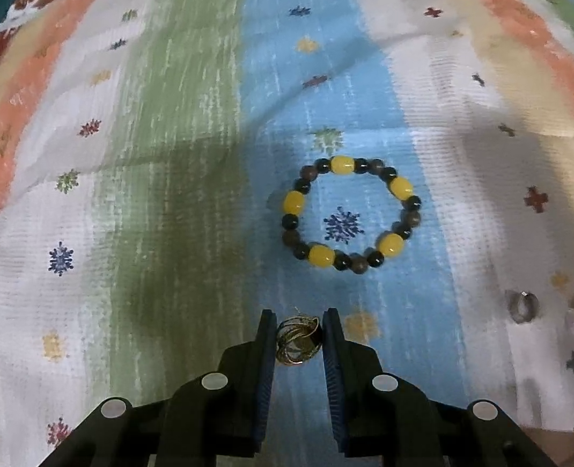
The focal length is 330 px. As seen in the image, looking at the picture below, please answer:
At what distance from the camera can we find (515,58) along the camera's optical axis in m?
0.244

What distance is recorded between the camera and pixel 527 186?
7.35 inches

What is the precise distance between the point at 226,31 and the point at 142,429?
0.307 m

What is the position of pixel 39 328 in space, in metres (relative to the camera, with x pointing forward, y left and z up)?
(0.164, 0.163, -0.061)

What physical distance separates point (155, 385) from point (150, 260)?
0.072 m

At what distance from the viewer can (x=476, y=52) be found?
239 millimetres

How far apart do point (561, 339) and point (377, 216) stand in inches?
5.86

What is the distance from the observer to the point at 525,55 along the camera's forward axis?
249 millimetres

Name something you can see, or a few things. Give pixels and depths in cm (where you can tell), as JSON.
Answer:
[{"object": "striped cloth", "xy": [163, 111], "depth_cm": 22.7}, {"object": "gold wire ring", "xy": [298, 342]}, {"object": "silver ring", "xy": [523, 305]}]

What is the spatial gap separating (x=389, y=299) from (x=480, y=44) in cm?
27.3

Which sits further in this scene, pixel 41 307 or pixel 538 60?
pixel 538 60

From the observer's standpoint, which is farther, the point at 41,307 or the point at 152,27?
the point at 152,27

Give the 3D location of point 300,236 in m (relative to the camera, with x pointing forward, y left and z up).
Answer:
(0.185, -0.008, -0.002)

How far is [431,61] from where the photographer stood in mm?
227

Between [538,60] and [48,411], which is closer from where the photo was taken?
[48,411]

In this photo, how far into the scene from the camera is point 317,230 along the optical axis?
0.187m

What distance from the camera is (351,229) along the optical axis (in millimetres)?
186

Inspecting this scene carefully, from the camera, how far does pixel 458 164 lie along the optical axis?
0.196 m
